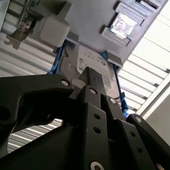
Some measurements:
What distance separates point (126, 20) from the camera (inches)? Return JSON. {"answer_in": 12.7}
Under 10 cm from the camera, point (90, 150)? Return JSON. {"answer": true}
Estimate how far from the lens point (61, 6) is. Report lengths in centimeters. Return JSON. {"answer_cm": 32.1}
